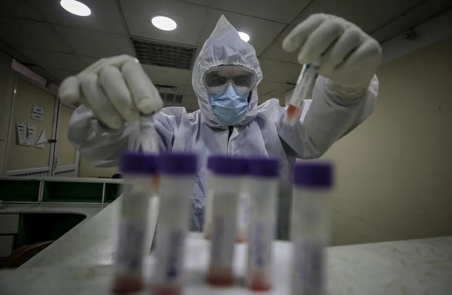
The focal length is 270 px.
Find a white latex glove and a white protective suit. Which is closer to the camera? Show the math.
White latex glove: at (113, 91), depth ≈ 32.7 cm
White protective suit: at (244, 136), depth ≈ 62.7 cm
Compare the depths: 32.7 < 62.7
Closer to the camera: white latex glove
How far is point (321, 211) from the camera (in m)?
0.215
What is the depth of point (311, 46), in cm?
33.3
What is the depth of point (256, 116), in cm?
65.7
